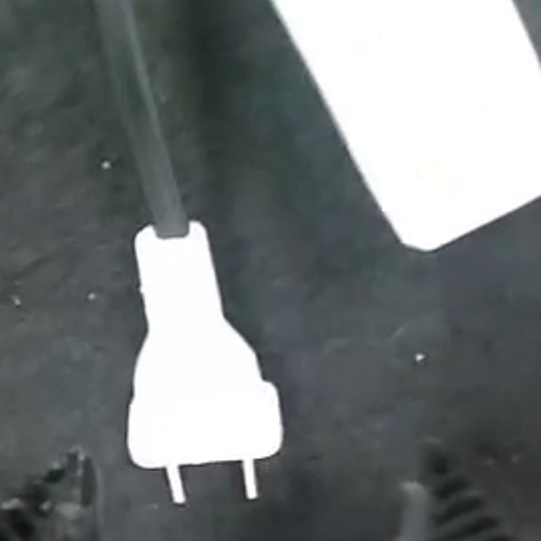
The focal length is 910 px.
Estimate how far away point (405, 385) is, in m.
0.157
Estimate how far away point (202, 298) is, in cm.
13.3
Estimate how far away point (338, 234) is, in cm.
14.5
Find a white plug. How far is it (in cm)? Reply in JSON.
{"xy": [204, 407], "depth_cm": 13.4}
